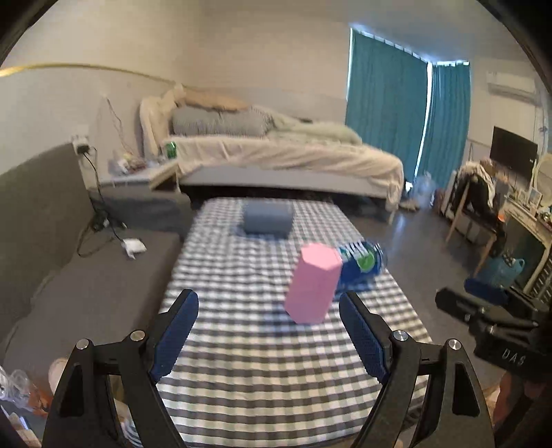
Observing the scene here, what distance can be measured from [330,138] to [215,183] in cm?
121.9

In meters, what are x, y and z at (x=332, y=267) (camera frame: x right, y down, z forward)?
(0.073, 0.036, 0.231)

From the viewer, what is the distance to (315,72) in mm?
2287

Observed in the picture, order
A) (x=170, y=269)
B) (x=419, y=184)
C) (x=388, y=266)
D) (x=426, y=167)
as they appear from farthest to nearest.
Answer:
(x=426, y=167), (x=419, y=184), (x=388, y=266), (x=170, y=269)

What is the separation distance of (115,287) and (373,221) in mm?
1910

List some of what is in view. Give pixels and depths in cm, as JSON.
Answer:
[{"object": "cup", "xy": [312, 282], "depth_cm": 23.8}, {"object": "bottle", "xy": [361, 263], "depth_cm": 30.1}]

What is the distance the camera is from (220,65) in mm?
2199

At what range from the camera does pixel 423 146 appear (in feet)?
8.977

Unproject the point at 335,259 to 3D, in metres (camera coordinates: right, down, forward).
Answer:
(0.080, 0.028, 0.242)

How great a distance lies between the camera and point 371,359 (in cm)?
6.8

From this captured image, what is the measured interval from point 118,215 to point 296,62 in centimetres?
293.8

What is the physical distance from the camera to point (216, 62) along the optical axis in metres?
2.169

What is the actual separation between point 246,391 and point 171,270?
0.647m

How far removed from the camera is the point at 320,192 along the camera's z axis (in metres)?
1.881

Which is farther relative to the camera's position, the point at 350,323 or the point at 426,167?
the point at 426,167

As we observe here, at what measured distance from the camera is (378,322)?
0.256 ft

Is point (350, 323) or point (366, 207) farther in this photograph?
point (366, 207)

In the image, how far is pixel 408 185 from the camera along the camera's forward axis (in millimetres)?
2929
